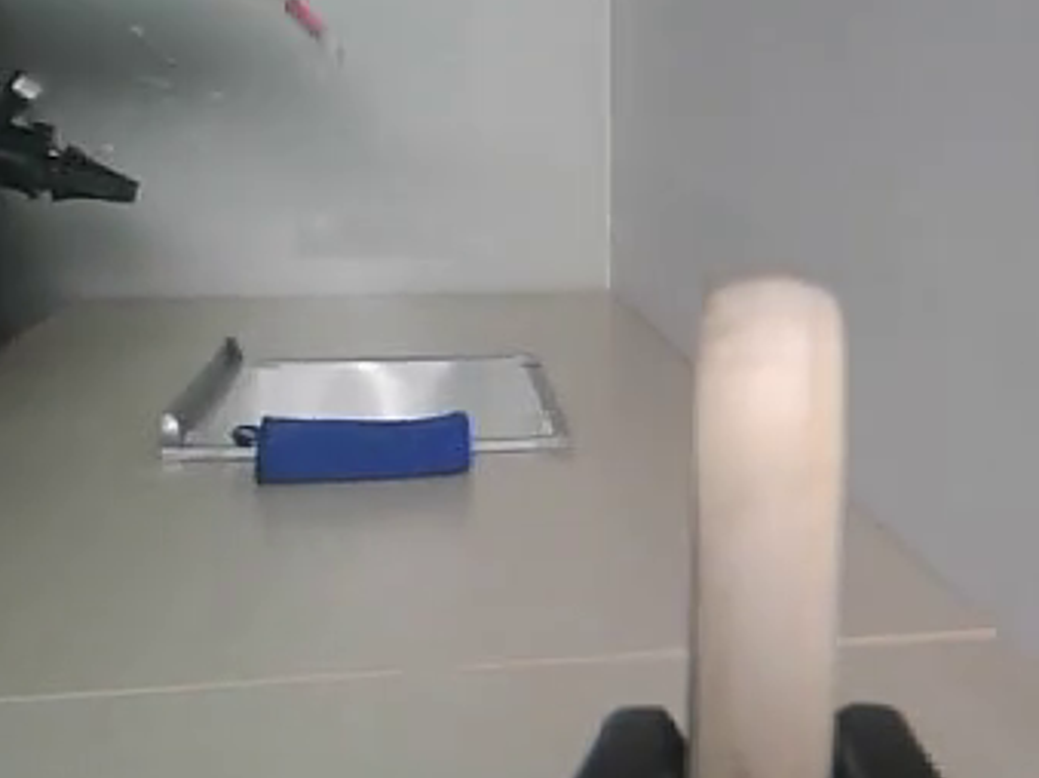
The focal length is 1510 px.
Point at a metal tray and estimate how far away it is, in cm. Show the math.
Pixel: (237, 390)
Opposite edges: (176, 399), (553, 399)
Size in the image = 553 - 176 = 377 px
Actual size ≈ 31.2 cm
Depth = focal length × actual size / size in the image = 1510 × 31.2 / 377 = 125.0 cm
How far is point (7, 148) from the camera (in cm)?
150.2
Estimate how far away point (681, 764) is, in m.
0.105
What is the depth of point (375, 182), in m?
2.001
